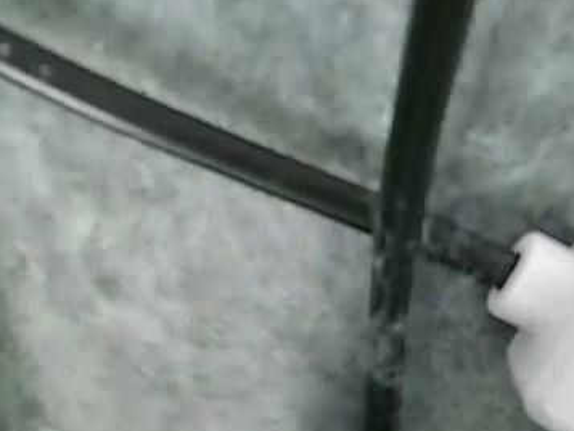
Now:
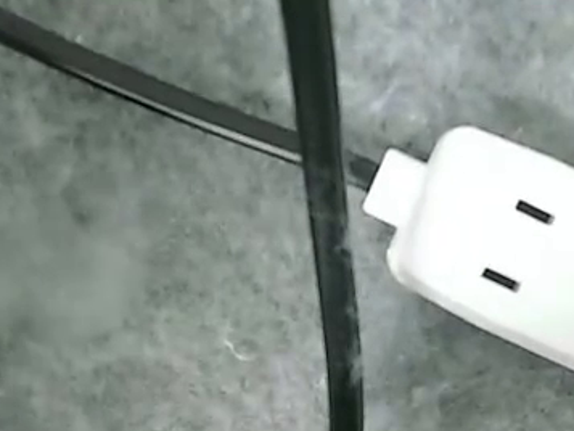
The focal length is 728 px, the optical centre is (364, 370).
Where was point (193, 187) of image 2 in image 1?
[256, 255]
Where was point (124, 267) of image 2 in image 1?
[162, 347]
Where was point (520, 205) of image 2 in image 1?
out of view
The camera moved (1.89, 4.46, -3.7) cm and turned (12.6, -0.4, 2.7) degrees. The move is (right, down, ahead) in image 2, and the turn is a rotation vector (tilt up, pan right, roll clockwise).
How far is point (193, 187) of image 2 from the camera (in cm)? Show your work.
In image 1: (256, 255)
Lens distortion: small
Corrected for the turn = (256, 255) rotated by (-12.6, 0.4, -2.7) degrees = (261, 421)
Shift in y = 421 - 187 = 234 px
Pixels from centre = 421 - 370 = 51 px
Depth = (focal length * move down - pixels from centre * move ahead) / shift = (728 * 4.46 - 51 * (-3.7)) / 234 = (3246.88 - (-188.7)) / 234 = 3435.58 / 234 = 14.7 cm
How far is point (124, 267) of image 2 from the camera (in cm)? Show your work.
In image 1: (162, 347)
Lens distortion: small
Corrected for the turn = (162, 347) rotated by (-12.6, 0.4, -2.7) degrees = (167, 518)
Shift in y = 518 - 267 = 251 px
Pixels from centre = 518 - 370 = 148 px
Depth = (focal length * move down - pixels from centre * move ahead) / shift = (728 * 4.46 - 148 * (-3.7)) / 251 = (3246.88 - (-547.6)) / 251 = 3794.48 / 251 = 15.1 cm
